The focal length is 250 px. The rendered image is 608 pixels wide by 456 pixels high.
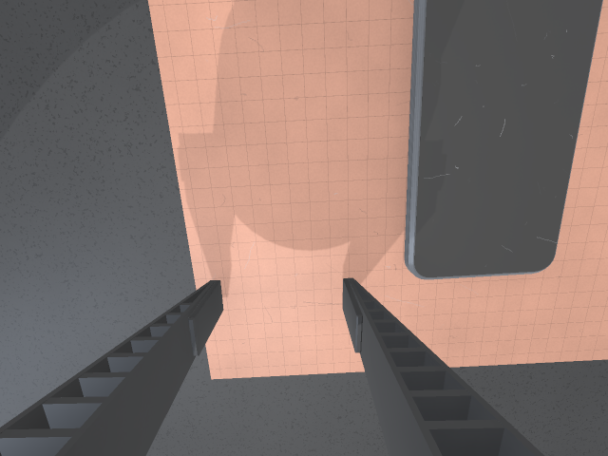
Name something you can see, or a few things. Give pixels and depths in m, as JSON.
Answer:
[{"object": "phone", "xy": [493, 132], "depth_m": 0.104}]

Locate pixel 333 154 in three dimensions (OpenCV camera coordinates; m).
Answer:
(0.013, -0.033, 0.113)

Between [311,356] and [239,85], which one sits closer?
[239,85]

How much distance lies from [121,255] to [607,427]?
29.4cm

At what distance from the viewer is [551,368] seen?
0.465ft

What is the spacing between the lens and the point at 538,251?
0.381 ft

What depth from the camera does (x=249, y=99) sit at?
0.352 ft

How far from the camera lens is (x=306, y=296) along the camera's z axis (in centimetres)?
13.0

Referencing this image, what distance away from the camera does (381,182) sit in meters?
0.116

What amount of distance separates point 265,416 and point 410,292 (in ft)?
0.364

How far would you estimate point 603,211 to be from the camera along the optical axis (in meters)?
0.120

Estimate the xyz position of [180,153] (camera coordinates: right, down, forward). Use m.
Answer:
(-0.055, -0.033, 0.112)

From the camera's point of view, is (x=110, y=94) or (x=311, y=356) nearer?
(x=110, y=94)

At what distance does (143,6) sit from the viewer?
0.099 meters

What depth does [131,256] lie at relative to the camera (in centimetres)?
12.4

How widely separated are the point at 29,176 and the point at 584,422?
326 millimetres

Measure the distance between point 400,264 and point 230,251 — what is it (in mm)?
84
